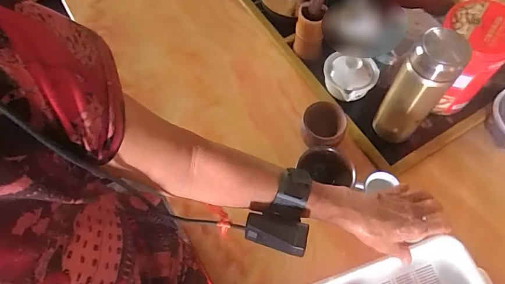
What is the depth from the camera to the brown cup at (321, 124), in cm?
59.4
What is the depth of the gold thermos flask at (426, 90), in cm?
54.4
